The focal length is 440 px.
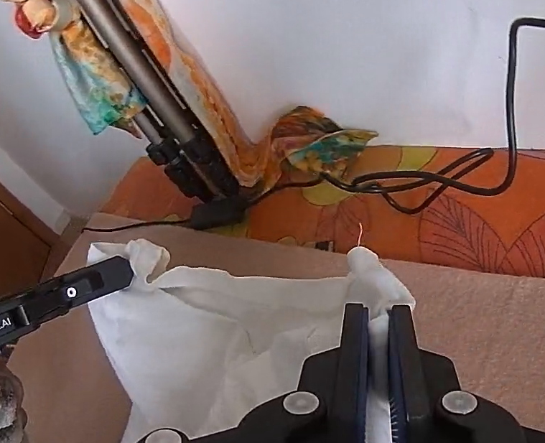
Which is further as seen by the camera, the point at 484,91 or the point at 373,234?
the point at 373,234

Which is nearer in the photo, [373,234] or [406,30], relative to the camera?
[406,30]

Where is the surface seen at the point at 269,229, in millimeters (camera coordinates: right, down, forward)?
(-2, 6, 339)

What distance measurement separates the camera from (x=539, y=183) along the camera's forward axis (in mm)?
223

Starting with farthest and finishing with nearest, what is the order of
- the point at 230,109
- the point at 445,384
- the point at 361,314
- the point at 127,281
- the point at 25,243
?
the point at 25,243, the point at 230,109, the point at 127,281, the point at 361,314, the point at 445,384

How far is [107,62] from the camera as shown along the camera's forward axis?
29.9 centimetres

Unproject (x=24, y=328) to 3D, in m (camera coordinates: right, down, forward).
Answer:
(-0.126, 0.053, 0.192)

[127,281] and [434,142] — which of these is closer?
[127,281]

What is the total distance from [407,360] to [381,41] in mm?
204

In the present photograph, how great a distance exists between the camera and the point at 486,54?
0.204m

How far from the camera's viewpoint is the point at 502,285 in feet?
0.655

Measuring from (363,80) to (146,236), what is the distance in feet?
0.923

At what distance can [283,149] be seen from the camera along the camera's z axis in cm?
34.0

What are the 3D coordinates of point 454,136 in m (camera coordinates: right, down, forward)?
(0.119, -0.056, 0.271)

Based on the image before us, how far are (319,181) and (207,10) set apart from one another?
154 mm

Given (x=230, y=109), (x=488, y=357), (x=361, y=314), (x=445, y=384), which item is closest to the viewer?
(x=445, y=384)

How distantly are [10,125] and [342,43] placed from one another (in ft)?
3.641

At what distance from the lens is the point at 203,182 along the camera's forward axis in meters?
0.408

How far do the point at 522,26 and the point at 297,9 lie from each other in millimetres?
135

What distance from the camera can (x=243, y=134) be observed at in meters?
0.390

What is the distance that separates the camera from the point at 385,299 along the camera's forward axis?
0.426ft

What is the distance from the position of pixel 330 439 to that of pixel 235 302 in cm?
9.8

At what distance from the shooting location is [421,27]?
0.702 feet
